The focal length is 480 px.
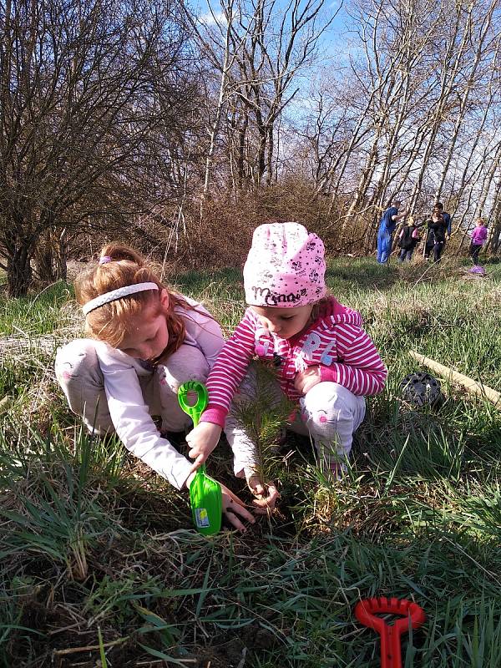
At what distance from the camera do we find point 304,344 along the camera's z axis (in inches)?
76.2

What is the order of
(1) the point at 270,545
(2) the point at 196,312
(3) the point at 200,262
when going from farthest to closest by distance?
(3) the point at 200,262 > (2) the point at 196,312 > (1) the point at 270,545

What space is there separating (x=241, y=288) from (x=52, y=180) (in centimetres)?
309

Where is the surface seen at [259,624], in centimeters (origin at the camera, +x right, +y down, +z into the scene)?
(2, 72, 119)

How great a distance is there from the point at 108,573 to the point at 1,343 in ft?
6.53

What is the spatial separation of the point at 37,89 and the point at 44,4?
1.03m

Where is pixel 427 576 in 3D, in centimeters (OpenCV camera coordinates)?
(49, 67, 133)

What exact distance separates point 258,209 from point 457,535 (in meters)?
12.3

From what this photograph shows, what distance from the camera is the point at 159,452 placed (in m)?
1.68

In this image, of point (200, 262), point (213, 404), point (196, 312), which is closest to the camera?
point (213, 404)

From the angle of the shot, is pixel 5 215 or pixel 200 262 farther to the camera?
pixel 200 262

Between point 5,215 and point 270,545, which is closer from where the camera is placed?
point 270,545

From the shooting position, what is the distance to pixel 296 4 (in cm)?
1647

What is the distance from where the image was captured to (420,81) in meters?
17.1

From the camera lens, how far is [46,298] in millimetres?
4637

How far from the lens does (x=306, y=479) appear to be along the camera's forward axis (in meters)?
1.78

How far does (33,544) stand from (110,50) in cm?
749

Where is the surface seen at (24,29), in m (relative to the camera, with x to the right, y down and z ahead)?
(-2.96, -3.99, 6.25)

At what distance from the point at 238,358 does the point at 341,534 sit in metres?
0.80

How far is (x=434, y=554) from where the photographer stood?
138 cm

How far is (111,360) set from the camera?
191 centimetres

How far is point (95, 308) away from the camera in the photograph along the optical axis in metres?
1.79

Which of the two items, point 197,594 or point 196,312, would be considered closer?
point 197,594
